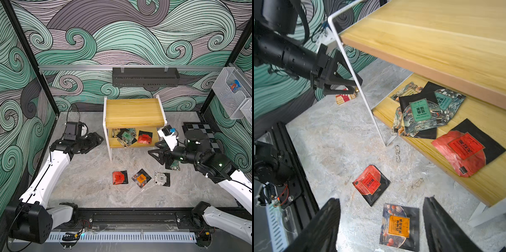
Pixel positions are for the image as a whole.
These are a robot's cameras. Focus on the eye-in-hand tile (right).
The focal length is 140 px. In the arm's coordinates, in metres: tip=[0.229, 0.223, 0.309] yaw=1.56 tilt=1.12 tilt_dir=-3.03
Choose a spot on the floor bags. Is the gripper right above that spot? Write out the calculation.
Floor bags: at (375, 190)
Where the gripper would land: (410, 228)
Gap right in the image: about -0.087 m
Gap up in the image: about 0.082 m
Image right, in the arm's axes = (cos(yaw), sin(yaw)) = (cos(1.56), sin(1.56)) = (0.011, 1.000)
Image up, in the arm's axes = (-sin(yaw), cos(yaw)) = (-1.000, 0.011)
Move = gap right * image right + gap up * image up = -0.087 * (0.011, 1.000) + 0.082 * (-1.000, 0.011) = (-0.083, -0.086) m
New position = tip + move = (0.229, 0.223) + (-0.083, -0.086) = (0.146, 0.137) m
Distance to move = sqrt((-0.083)^2 + (-0.086)^2) = 0.120 m
Lined up (within 0.02 m)? 0.120 >= 0.02, so no
